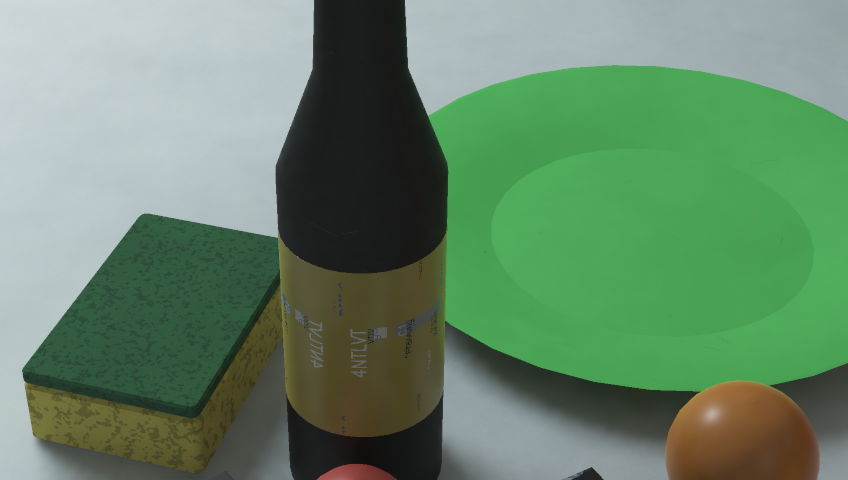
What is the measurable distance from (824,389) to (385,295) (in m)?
0.22

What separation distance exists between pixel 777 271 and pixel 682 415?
0.531 ft

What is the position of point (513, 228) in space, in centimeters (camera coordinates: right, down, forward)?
(4.2, -0.5, 78.1)

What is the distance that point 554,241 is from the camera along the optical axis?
0.77 metres

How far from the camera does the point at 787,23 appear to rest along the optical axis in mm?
955

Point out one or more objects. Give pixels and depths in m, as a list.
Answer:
- plate (648, 226): 0.784 m

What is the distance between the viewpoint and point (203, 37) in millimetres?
935

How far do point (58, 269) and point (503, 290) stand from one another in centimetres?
20.3

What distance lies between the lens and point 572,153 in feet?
2.73

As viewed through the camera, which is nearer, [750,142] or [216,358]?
[216,358]

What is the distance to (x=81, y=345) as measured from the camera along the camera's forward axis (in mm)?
659

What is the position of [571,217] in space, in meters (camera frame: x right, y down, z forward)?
(0.070, -0.011, 0.789)

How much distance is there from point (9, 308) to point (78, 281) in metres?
0.03

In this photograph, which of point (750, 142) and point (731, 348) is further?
point (750, 142)

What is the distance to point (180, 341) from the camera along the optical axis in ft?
2.17

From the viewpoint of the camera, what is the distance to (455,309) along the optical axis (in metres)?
0.71

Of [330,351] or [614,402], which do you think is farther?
[614,402]

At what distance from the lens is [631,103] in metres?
0.86
